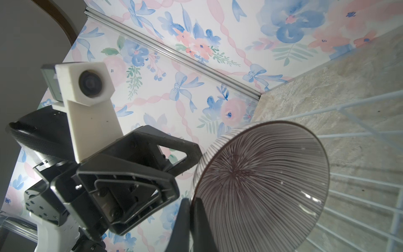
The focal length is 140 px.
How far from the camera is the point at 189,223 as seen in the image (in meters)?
0.072

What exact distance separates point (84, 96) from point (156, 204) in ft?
0.338

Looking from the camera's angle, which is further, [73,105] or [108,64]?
[108,64]

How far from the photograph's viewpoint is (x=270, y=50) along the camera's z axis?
1.423ft

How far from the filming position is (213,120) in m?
0.722

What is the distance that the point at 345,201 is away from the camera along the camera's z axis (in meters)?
0.208

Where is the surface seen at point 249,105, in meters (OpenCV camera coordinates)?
(0.304, -0.097, 0.733)

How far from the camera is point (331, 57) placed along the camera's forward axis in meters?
0.359

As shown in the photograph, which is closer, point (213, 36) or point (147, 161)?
point (147, 161)

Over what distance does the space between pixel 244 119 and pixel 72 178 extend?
0.721 m

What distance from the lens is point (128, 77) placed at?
2.323 feet

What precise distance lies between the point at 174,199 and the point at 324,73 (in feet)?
1.486

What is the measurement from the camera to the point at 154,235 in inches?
27.18

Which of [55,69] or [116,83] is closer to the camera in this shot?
[55,69]

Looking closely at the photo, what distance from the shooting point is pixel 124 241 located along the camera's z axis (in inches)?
26.97

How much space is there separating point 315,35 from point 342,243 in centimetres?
38.4

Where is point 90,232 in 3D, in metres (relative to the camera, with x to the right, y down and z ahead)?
(-0.086, 0.086, 0.121)
